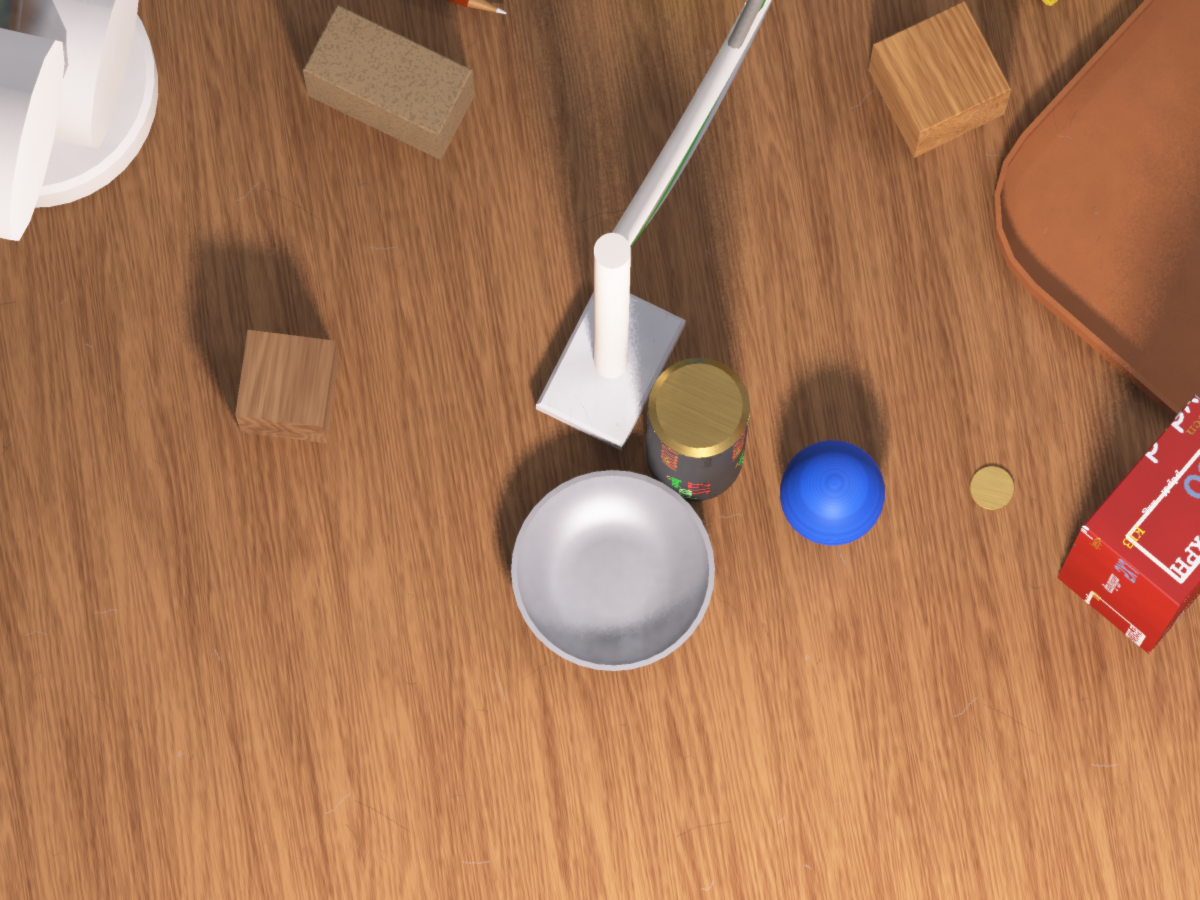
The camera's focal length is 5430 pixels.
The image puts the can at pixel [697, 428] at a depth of 9.2ft.
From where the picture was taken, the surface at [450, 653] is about 9.6ft away.
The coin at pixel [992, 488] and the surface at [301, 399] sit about 1.2ft from each other.
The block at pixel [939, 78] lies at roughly 9.6ft from the camera.
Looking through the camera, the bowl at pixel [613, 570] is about 9.6ft away.
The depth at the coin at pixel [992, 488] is 9.7ft.
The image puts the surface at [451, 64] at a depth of 9.6ft.
